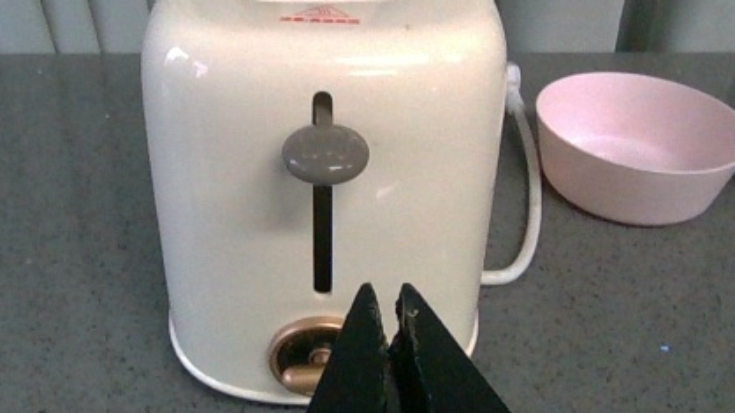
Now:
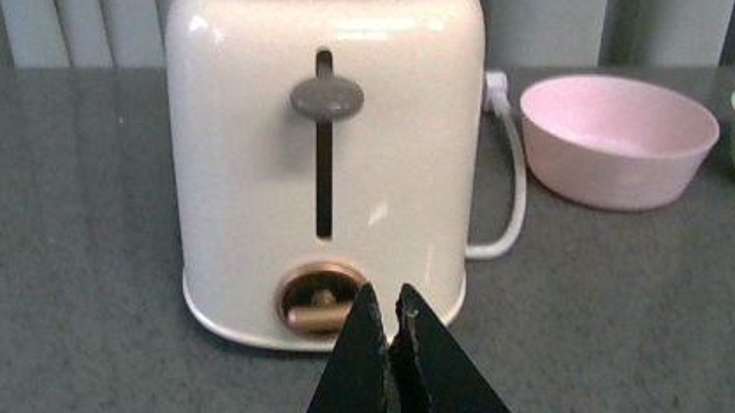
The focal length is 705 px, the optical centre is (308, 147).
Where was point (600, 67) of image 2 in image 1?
[619, 54]
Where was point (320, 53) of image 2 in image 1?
[318, 95]
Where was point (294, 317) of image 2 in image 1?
[290, 376]
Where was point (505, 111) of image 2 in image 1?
[518, 108]
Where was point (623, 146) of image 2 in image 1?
[648, 156]
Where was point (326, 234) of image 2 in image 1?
[325, 289]
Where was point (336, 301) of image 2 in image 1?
hidden
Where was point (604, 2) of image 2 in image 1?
out of view
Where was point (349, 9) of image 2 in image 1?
[351, 41]
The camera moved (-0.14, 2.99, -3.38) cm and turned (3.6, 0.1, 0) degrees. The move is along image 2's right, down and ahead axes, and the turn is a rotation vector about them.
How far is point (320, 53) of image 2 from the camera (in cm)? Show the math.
Match in image 1: (318, 95)
Lens distortion: small
With the camera's turn undone = (318, 95) rotated by (-3.6, -0.1, 0) degrees = (317, 139)
Shift in y = 139 - 53 = 86 px
Pixels from centre = 139 - 147 = -8 px
Depth = (focal length * move down - pixels from centre * move ahead) / shift = (705 * 2.99 - (-8) * (-3.38)) / 86 = (2107.95 - 27.04) / 86 = 2080.91 / 86 = 24.2 cm
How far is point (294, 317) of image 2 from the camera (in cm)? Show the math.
Match in image 1: (290, 376)
Lens distortion: small
With the camera's turn undone = (290, 376) rotated by (-3.6, -0.1, 0) degrees = (288, 426)
Shift in y = 426 - 317 = 109 px
Pixels from centre = 426 - 147 = 279 px
Depth = (focal length * move down - pixels from centre * move ahead) / shift = (705 * 2.99 - 279 * (-3.38)) / 109 = (2107.95 - (-943.02)) / 109 = 3050.97 / 109 = 28.0 cm
